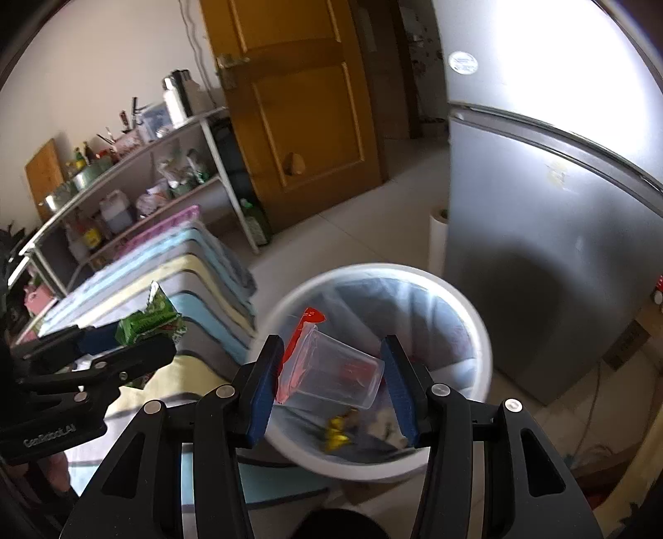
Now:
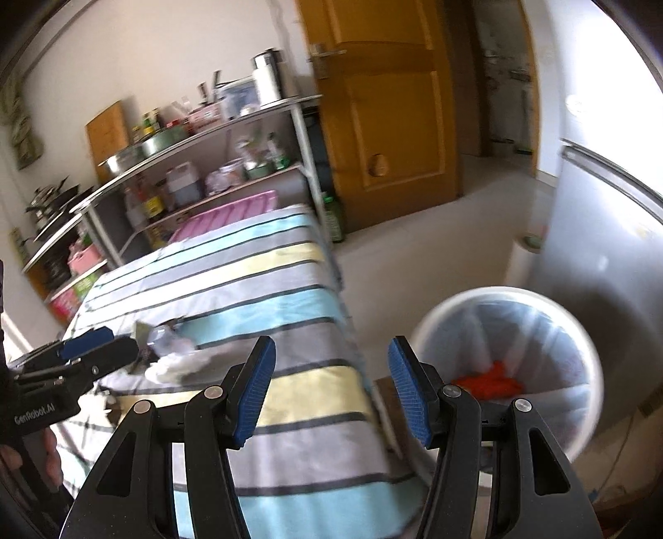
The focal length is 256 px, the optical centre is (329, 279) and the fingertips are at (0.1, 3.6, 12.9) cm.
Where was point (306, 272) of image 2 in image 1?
[177, 281]
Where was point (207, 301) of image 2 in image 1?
[113, 318]
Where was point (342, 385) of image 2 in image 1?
[182, 371]
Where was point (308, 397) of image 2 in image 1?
[159, 383]
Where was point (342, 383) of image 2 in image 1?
[182, 370]
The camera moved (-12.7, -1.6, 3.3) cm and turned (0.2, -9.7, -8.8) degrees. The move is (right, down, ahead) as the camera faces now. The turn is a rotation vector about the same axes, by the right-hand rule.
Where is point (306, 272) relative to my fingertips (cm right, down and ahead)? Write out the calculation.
In image 1: (177, 281)
Lens distortion: too large to triangulate
Depth by eye: about 31.3 cm
Right of the camera = (x - centre x) * depth / focal length = (306 - 329) * 31.3 / 256 = -2.8 cm
Down from the camera = (y - centre y) * depth / focal length = (272 - 279) * 31.3 / 256 = -0.9 cm
From the fingertips = (right, down, depth) - fingertips = (-2.8, -0.9, 31.3) - (0.1, 3.6, 12.9) = (-2.9, -4.5, 18.4) cm
Would the fingertips close on that exact spot? no
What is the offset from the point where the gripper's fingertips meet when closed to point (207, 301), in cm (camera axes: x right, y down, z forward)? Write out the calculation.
In image 1: (113, 318)
Lens distortion: too large to triangulate
Depth by eye: about 30.8 cm
Right of the camera: about -16.0 cm
Down from the camera: about 3.0 cm
From the fingertips = (right, down, depth) - fingertips = (-16.0, 3.0, 30.8) - (0.1, 3.6, 12.9) = (-16.1, -0.6, 17.9) cm
Would the fingertips close on that exact spot? no
